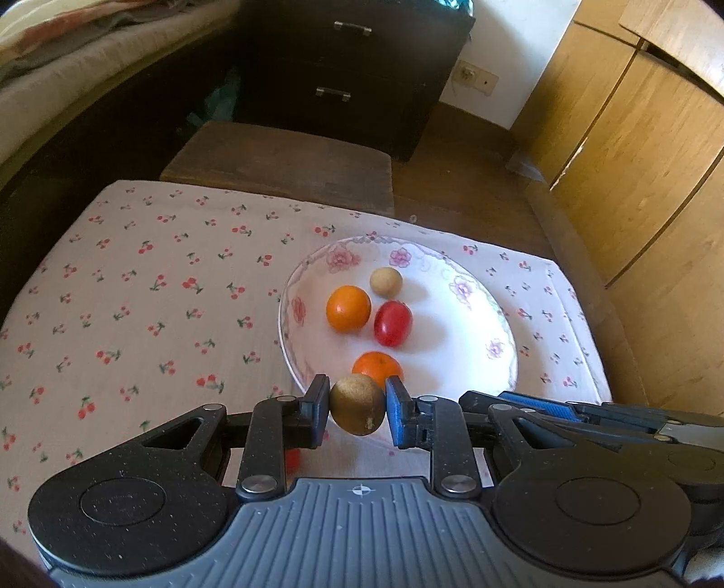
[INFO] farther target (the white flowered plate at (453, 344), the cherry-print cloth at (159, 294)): the white flowered plate
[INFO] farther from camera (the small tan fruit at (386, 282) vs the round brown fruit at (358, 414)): the small tan fruit
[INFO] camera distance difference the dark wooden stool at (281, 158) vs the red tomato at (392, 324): 5.3 inches
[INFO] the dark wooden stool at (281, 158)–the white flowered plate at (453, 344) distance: 11.5 inches
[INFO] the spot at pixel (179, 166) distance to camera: 12.9 inches
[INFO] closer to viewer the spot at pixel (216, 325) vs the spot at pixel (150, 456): the spot at pixel (150, 456)
